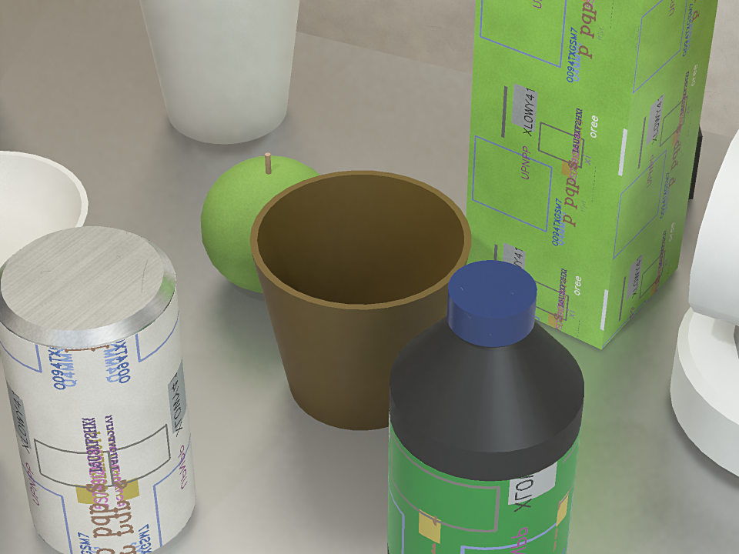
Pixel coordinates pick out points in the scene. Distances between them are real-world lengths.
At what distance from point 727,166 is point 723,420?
0.106 metres

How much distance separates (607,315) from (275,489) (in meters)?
0.167

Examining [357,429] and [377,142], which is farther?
[377,142]

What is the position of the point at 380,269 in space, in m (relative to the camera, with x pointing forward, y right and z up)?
(0.756, 0.005, 0.003)

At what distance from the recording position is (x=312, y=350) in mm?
695

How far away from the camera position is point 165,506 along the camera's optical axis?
66.4 cm

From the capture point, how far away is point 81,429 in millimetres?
621

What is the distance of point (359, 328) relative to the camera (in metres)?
0.677

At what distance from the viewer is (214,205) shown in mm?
770

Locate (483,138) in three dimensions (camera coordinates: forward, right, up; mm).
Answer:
(742, 49, 59)

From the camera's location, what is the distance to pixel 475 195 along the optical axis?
2.505ft

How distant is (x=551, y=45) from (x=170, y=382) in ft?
0.672

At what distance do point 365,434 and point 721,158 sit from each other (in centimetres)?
26.7

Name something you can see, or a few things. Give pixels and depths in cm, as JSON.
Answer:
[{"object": "cup", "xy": [354, 263], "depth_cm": 75.6}, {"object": "bottle", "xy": [483, 425], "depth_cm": 58.2}]

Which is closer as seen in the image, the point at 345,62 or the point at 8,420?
the point at 8,420

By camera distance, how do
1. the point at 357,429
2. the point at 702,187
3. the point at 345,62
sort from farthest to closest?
the point at 345,62 → the point at 702,187 → the point at 357,429

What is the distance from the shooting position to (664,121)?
2.365 feet

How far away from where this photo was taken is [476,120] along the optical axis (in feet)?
2.421
